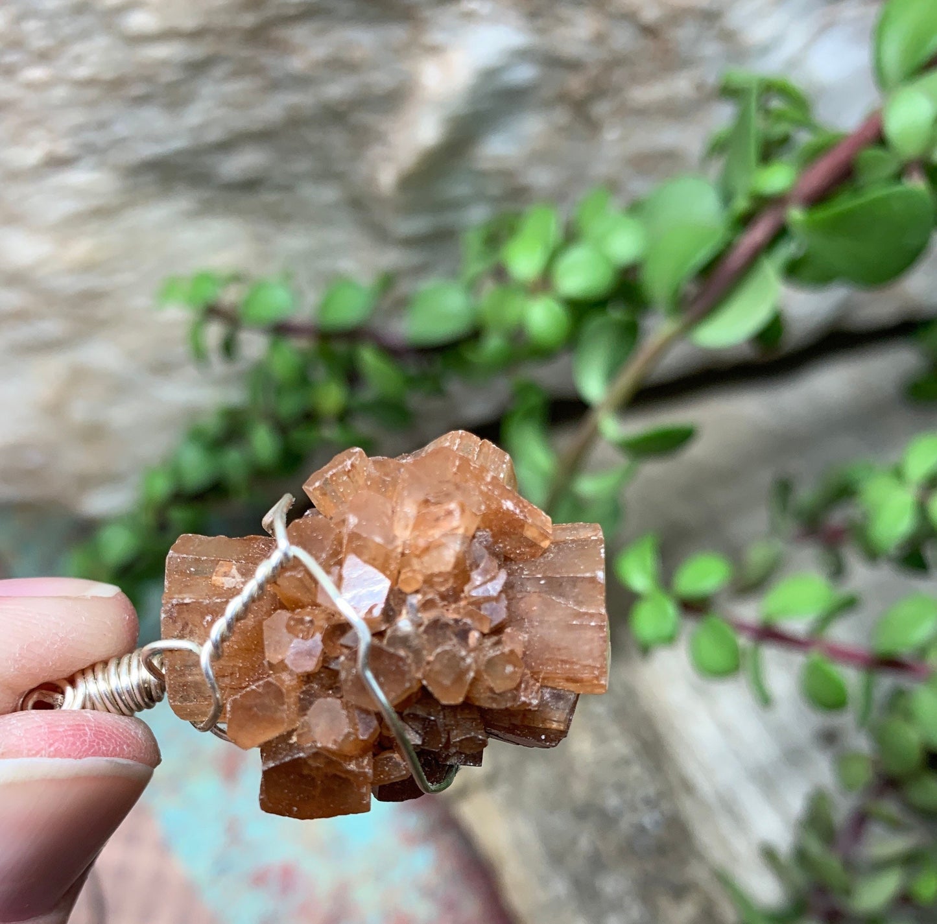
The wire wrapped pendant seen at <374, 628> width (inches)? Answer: 1.3
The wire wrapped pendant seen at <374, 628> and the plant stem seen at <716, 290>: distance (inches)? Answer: 2.6
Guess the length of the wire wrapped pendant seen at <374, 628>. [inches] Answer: 2.2
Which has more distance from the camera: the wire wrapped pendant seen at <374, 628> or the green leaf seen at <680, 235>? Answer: green leaf
